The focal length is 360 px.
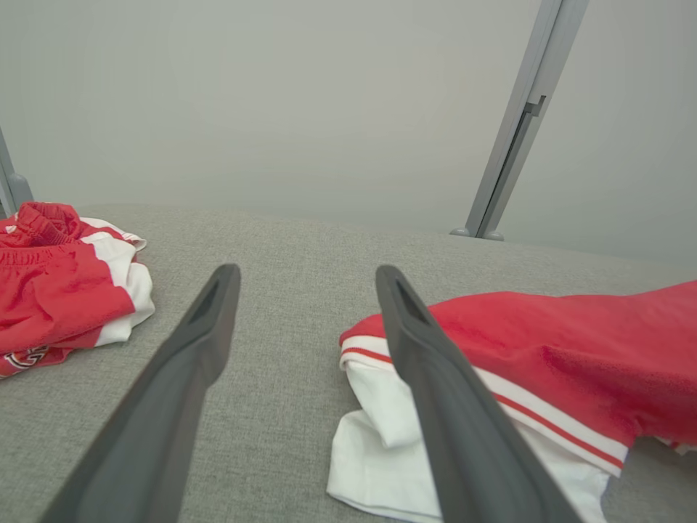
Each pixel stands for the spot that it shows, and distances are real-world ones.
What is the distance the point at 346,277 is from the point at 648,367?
21.0 cm

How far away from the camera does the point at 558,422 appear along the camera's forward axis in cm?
20.1

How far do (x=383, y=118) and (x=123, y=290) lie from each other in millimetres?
540

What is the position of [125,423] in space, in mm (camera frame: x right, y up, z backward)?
(-39, -28, -58)

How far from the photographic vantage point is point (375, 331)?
22.0 centimetres

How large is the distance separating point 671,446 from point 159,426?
0.29m

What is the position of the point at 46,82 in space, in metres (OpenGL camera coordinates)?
(-0.577, 0.344, -0.607)

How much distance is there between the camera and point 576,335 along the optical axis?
0.763 ft

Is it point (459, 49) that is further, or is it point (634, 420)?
point (459, 49)

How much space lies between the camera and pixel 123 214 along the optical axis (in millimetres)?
402

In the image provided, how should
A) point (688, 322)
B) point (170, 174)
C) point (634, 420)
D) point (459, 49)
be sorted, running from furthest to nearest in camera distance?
point (170, 174) → point (459, 49) → point (688, 322) → point (634, 420)

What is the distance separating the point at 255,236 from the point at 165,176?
18.08 inches

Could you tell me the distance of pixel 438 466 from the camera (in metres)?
0.07

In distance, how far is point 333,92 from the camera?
2.019 feet

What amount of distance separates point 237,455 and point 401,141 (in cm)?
59.6

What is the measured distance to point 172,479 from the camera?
61 millimetres

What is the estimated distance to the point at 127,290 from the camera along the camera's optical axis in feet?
0.76

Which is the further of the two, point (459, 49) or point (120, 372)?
point (459, 49)

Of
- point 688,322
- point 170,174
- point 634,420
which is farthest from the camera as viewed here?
point 170,174

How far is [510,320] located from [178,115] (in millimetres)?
662

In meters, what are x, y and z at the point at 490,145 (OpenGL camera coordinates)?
(0.256, 0.210, -0.661)

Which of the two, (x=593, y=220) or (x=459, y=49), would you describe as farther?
(x=593, y=220)

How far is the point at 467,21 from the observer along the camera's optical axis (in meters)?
0.56
